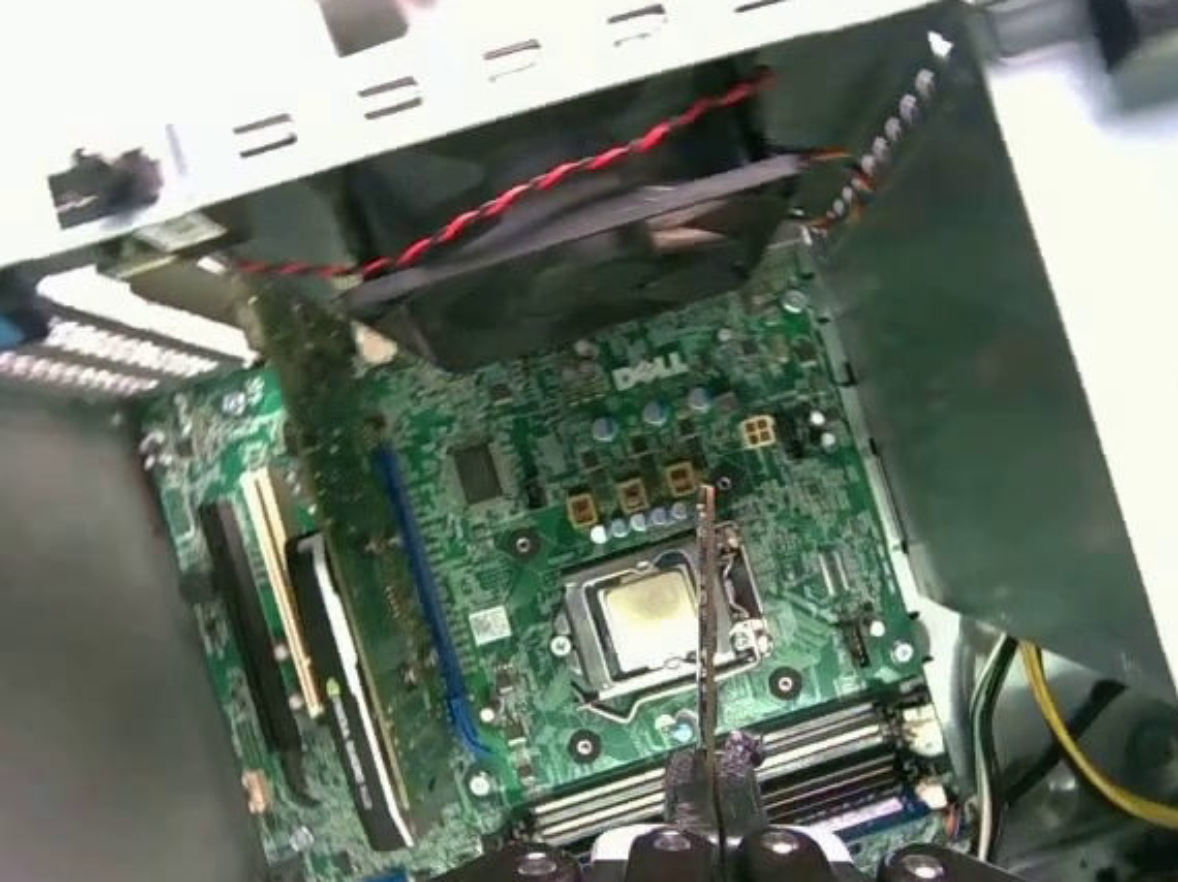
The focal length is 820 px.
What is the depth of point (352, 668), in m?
0.221
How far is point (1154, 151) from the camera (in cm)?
15.5
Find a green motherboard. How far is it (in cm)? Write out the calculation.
Location: (480, 527)
Opposite edges: (200, 624), (882, 532)
Size in pixels = sqrt((882 - 200)^2 + (624 - 532)^2) = 688 px
Physical size: about 24.6 cm
Depth = focal length * physical size / size in pixels = 820 * 24.6 / 688 = 29.3 cm
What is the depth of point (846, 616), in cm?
29.4
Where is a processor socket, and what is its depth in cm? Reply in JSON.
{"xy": [627, 618], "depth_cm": 28.7}
